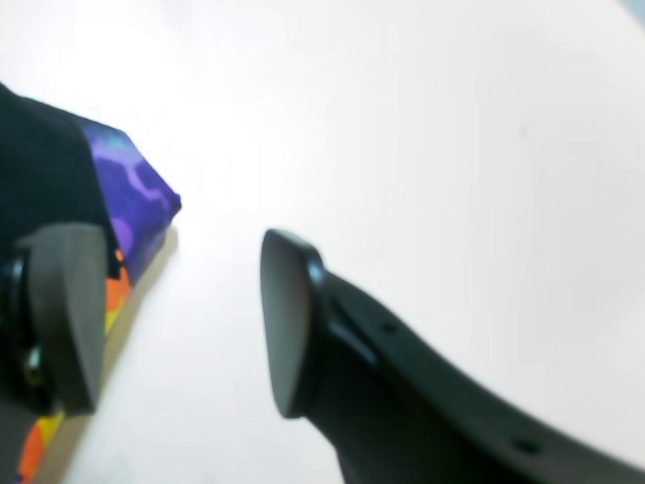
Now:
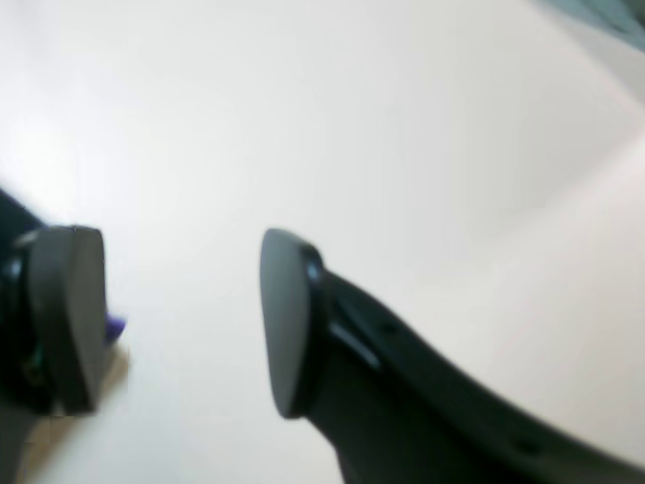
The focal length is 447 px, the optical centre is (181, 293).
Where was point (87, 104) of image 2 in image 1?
[229, 91]
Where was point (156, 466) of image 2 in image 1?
[266, 475]
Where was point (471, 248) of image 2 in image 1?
[612, 294]
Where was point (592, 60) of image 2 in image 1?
out of view
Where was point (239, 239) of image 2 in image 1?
[370, 252]
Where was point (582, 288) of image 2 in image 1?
out of view
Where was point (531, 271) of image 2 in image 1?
out of view
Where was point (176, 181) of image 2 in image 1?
[311, 182]
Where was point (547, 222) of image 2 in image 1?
out of view
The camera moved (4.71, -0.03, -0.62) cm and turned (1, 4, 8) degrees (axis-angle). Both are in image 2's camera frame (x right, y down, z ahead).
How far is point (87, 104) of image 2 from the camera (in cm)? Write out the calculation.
Same point in image 1: (229, 91)
Lens distortion: small
With the camera's turn undone = (229, 91) rotated by (-1, -4, -8) degrees = (170, 98)
Shift in x = 170 − 87 = 83 px
Pixels from centre = 170 − 181 = -11 px
Depth = (focal length × move right − pixels from centre × move ahead) ÷ shift = (447 × 4.71 − (-11) × (-0.62)) ÷ 83 = (2105.37 − 6.82) ÷ 83 = 2098.55 ÷ 83 = 25.3 cm
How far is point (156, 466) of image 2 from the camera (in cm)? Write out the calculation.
Same point in image 1: (266, 475)
Lens distortion: small
With the camera's turn undone = (266, 475) rotated by (-1, -4, -8) degrees = (259, 470)
Shift in x = 259 − 156 = 103 px
Pixels from centre = 259 − 181 = 78 px
Depth = (focal length × move right − pixels from centre × move ahead) ÷ shift = (447 × 4.71 − 78 × (-0.62)) ÷ 103 = (2105.37 − (-48.36)) ÷ 103 = 2153.73 ÷ 103 = 20.9 cm
